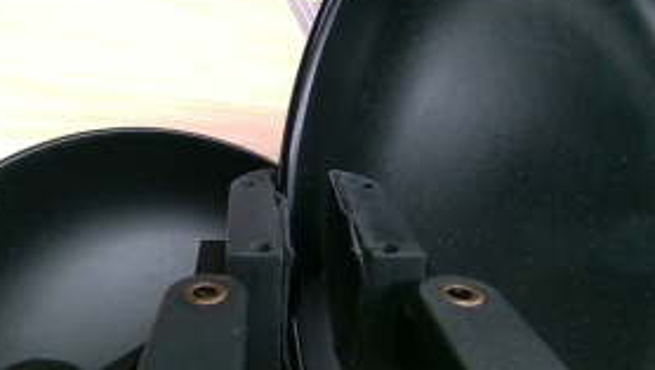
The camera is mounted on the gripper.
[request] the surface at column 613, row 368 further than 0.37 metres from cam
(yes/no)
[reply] No.
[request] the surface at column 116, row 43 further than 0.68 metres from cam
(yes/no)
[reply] No.
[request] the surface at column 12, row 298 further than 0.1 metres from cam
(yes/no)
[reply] Yes.
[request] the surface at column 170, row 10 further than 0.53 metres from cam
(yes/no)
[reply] No.
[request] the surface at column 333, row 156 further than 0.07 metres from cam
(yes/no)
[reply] Yes.
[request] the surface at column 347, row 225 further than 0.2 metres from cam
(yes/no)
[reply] No.
